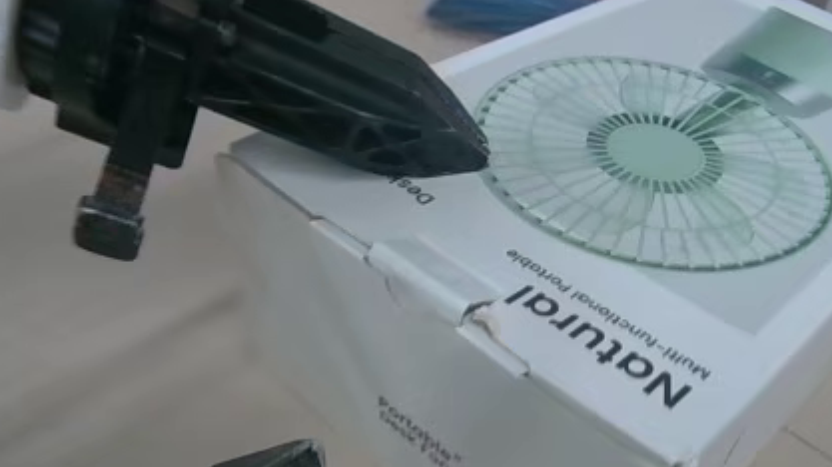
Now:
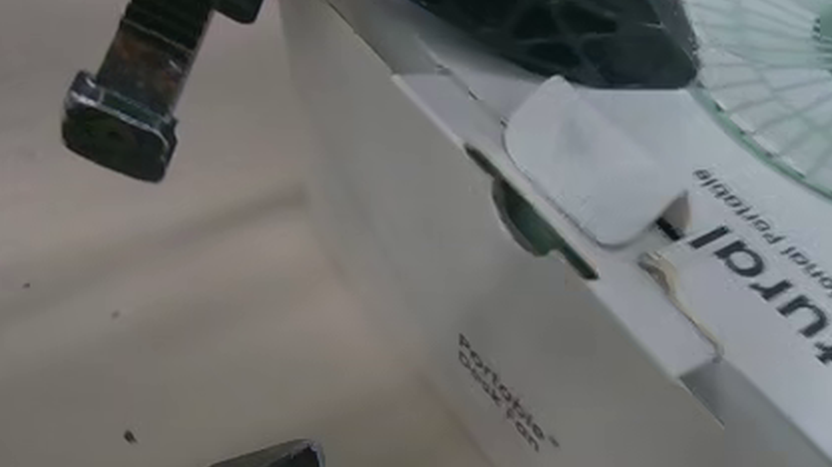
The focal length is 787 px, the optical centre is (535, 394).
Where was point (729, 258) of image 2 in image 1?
[533, 306]
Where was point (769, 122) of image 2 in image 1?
[558, 210]
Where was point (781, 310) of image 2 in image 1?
[570, 334]
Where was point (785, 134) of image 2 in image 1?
[570, 216]
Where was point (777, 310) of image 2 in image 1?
[568, 334]
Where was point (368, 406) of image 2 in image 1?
out of view
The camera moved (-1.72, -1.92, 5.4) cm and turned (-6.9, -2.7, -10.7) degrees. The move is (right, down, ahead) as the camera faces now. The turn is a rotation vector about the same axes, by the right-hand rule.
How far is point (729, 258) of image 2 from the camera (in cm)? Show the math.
Same point in image 1: (533, 306)
Lens distortion: small
With the camera's turn undone = (533, 306) rotated by (6.9, 2.7, 10.7) degrees = (596, 213)
Shift in x = 596 - 729 = -133 px
Pixels from centre = 596 - 535 = 61 px
Depth = (focal length * move right - pixels from centre * move ahead) / shift = (787 * (-1.72) - 61 * 5.4) / (-133) = (-1353.64 - 329.4) / (-133) = -1683.04 / (-133) = 12.7 cm
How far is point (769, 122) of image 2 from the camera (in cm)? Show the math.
Same point in image 1: (558, 210)
Lens distortion: small
With the camera's turn undone = (558, 210) rotated by (6.9, 2.7, 10.7) degrees = (641, 118)
Shift in x = 641 - 769 = -128 px
Pixels from centre = 641 - 535 = 106 px
Depth = (focal length * move right - pixels from centre * move ahead) / shift = (787 * (-1.72) - 106 * 5.4) / (-128) = (-1353.64 - 572.4) / (-128) = -1926.04 / (-128) = 15.0 cm
